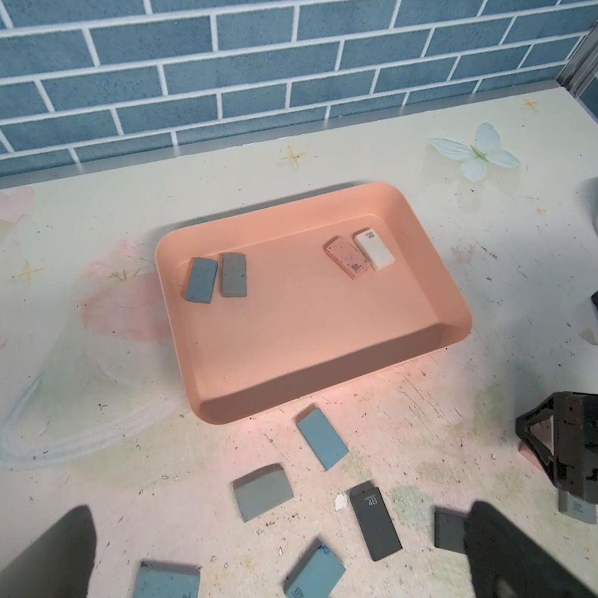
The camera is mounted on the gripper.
**Question:** Sideways adjustment for the blue-grey eraser at (311, 584), in centimeters? Answer in a sentence.
**Answer:** Relative to the jaws, the side-to-side position of the blue-grey eraser at (311, 584) is 2.5 centimeters to the right.

**Question:** What direction, left or right, puts the gripper in line with the blue eraser at (330, 449)? Answer in a sentence.
**Answer:** With the gripper as reference, the blue eraser at (330, 449) sits to the right.

**Question:** Figure out the distance from the fingertips to the grey-blue eraser at (204, 268). Report lengths in centimeters. Answer in a sentence.
**Answer:** From the end effector fingertips to the grey-blue eraser at (204, 268) it is 31.6 centimeters.

**Question:** How far forward is the blue eraser at (330, 449), measured from the fingertips along where the gripper points, in centimeters? Answer in a sentence.
**Answer:** In the gripper's forward direction, the gap from the tips to the blue eraser at (330, 449) measures 17.2 centimeters.

**Question:** How much does the wrist need to advance for the fingertips to be even with the blue-grey eraser at (311, 584), in centimeters? Answer in a sentence.
**Answer:** Along the gripper's pointing direction, the blue-grey eraser at (311, 584) lies ahead of the fingertips by 9.8 centimeters.

